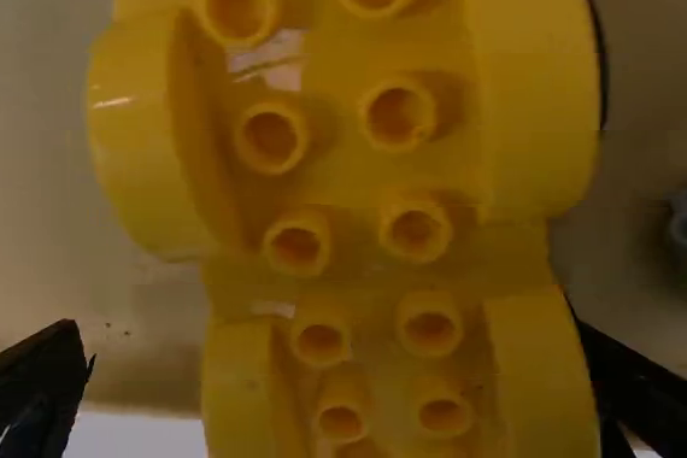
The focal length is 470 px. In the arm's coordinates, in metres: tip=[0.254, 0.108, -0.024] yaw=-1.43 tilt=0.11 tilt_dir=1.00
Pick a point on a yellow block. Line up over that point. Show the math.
Yellow block: pixel (332, 182)
Where the gripper would land: (314, 344)
Gap right in the picture ≈ 0.004 m
Gap up in the picture ≈ 0.044 m
Picture right, in the arm's axes = (cos(yaw), sin(yaw)) = (cos(-1.43), sin(-1.43)) = (0.140, -0.990)
Picture up, in the arm's axes = (-sin(yaw), cos(yaw)) = (0.990, 0.140)
Move = gap right * picture right + gap up * picture up = 0.004 * (0.140, -0.990) + 0.044 * (0.990, 0.140) = (0.044, 0.002) m
Goal = tip + move = (0.254, 0.108) + (0.044, 0.002) = (0.298, 0.110) m
Distance to move = sqrt(0.044^2 + 0.002^2) = 0.044 m
Lined up before moving (within 0.02 m)? 0.044 >= 0.02, so no
